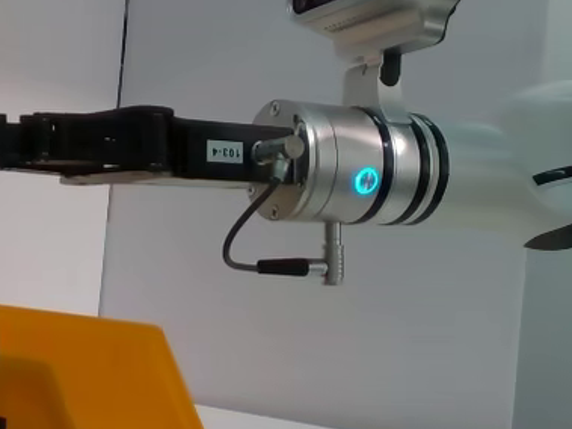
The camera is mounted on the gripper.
Compute the norm of the vector from pixel (70,348) to pixel (473,246).
A. 0.198 m
B. 0.094 m
C. 0.417 m
Answer: C
Is pixel (550,316) or is pixel (64,330) the farther one from the camera?
A. pixel (64,330)
B. pixel (550,316)
Answer: B
Which would the camera see as farther away: pixel (70,348) or pixel (267,80)?
A. pixel (70,348)
B. pixel (267,80)
Answer: B
Checking: how far is pixel (559,314) from my camera right now?
A. 2.526 m
B. 1.360 m
Answer: A
how far between pixel (550,316) and pixel (64,330)
A. 3.819 m
B. 6.770 m
C. 2.155 m
D. 1.216 m
Answer: C
